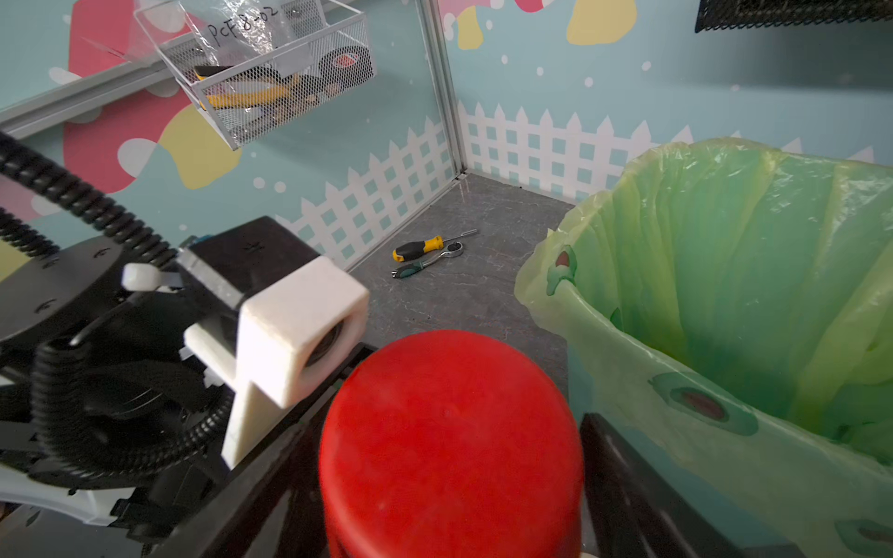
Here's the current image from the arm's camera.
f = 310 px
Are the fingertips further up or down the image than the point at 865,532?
In the image, the fingertips appear further up.
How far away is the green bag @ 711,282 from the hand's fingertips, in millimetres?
The gap is 332 millimetres.
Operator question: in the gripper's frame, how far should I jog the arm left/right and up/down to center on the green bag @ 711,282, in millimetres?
You'd move 258 millimetres to the right and 55 millimetres down.
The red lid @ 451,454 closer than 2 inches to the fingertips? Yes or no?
yes
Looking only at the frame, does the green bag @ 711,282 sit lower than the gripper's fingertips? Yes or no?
No.
